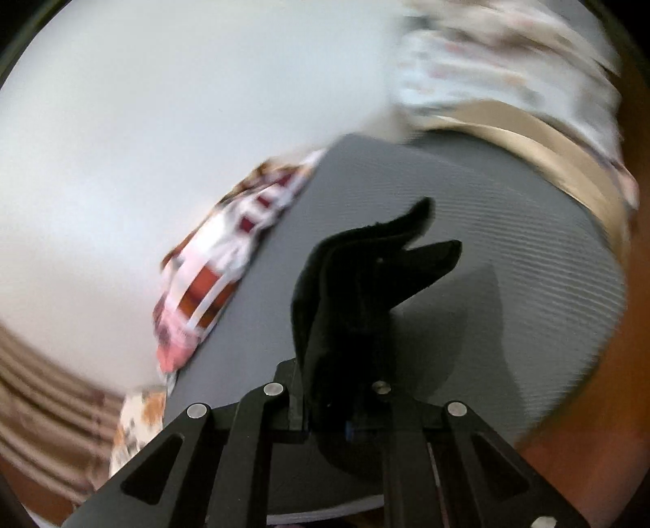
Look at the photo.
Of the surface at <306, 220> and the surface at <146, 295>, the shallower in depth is the surface at <306, 220>.
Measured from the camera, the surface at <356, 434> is 63mm away.
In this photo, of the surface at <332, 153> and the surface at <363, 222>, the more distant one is the surface at <332, 153>.
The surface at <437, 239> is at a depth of 215mm.
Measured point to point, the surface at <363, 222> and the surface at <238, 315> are 338mm apart.
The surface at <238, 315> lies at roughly 505mm from the camera.
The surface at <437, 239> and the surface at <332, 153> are 375mm apart.
